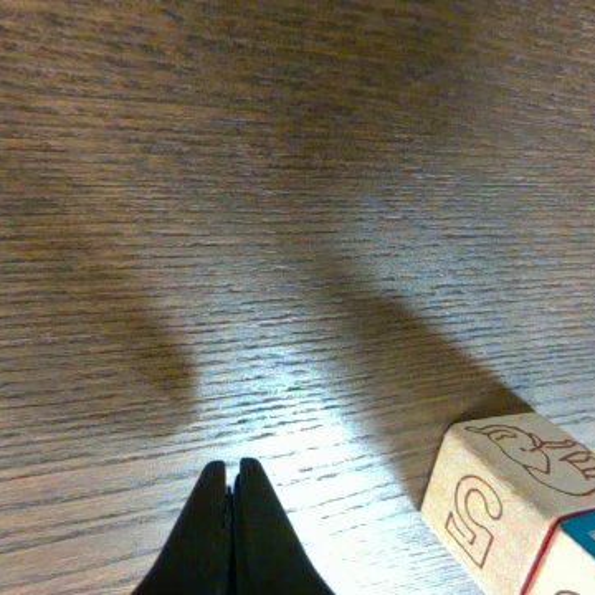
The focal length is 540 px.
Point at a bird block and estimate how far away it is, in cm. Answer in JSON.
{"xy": [518, 476], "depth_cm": 11.4}
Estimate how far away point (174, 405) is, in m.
0.101
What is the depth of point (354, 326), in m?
0.107
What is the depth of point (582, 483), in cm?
11.3
